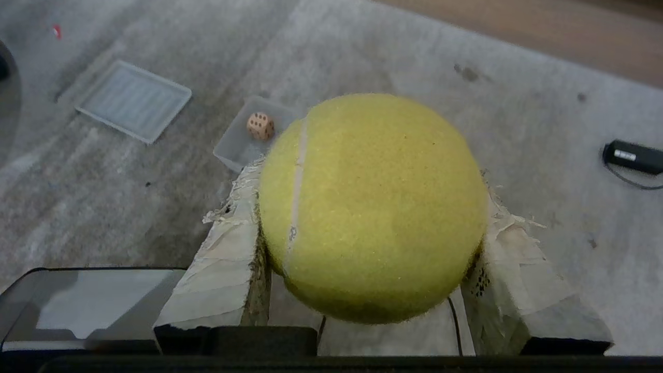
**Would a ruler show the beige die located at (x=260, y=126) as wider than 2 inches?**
yep

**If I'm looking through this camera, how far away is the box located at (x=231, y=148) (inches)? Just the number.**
32.1

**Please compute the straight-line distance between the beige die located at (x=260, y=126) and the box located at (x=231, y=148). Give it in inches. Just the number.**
3.9

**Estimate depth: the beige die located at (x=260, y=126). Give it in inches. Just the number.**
30.7

